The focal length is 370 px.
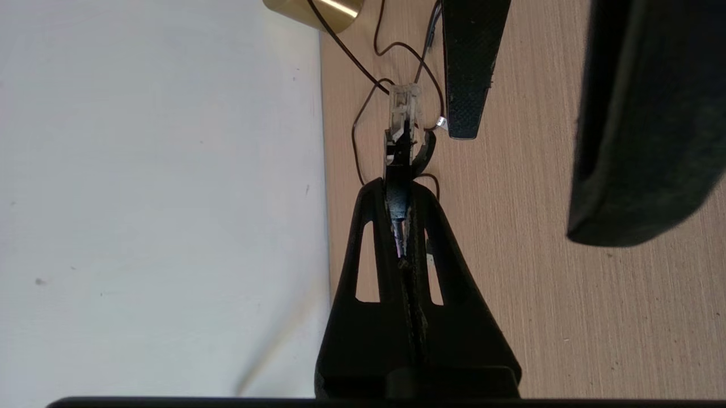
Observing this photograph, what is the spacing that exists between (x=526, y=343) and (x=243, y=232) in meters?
0.34

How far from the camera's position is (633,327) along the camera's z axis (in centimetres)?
30.3

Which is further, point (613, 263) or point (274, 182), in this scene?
point (274, 182)

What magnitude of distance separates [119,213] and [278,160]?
202mm

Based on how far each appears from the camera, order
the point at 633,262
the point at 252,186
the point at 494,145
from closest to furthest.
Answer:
the point at 633,262, the point at 494,145, the point at 252,186

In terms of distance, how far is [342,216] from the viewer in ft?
1.81

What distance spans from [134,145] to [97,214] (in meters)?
0.08

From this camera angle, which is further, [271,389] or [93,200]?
[271,389]

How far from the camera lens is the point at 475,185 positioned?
405 mm

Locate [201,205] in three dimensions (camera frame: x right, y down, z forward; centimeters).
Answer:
(-19.1, -0.1, 43.3)

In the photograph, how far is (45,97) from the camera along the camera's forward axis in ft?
1.15

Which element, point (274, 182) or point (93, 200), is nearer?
point (93, 200)

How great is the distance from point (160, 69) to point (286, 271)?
0.29m

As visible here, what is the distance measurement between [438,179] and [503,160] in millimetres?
79

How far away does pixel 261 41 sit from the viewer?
0.52 metres

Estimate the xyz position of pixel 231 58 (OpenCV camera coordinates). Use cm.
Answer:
(-17.3, -19.5, 48.3)

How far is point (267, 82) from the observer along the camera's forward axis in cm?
51.6

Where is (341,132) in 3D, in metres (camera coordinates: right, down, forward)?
(-0.034, -0.110, 0.551)

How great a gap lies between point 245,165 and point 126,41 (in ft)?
0.60

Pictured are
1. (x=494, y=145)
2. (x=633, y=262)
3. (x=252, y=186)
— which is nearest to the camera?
(x=633, y=262)

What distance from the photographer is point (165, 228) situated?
0.41 m

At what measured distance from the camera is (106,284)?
1.190 feet

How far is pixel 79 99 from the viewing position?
0.37 m
